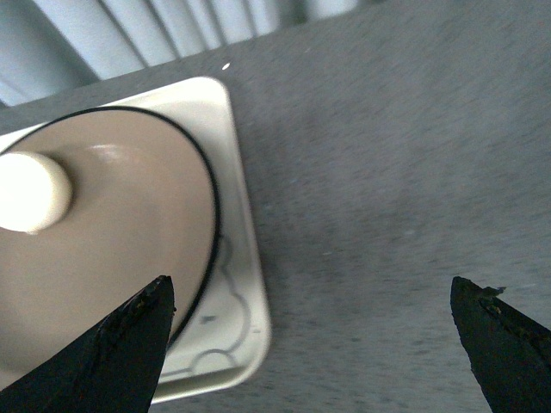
Query: Is the spot at column 250, row 169 more distant from the camera than 10 cm? Format: JSON
Result: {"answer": true}
Query: What distance is the spot at column 53, row 375 from the camera at, in cm? Roughly is fine. Format: JSON
Result: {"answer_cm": 6}
Query: 31 cm — is the spot at column 257, row 284 closer than that to the camera? Format: JSON
Result: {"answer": true}
Query: Could you estimate how far the spot at column 377, row 237 is from the camera, in cm? Roughly is fine. Format: JSON
Result: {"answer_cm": 24}
Query: Check: the spot at column 90, row 391 nearer than 11 cm to camera? Format: JSON
Result: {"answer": true}
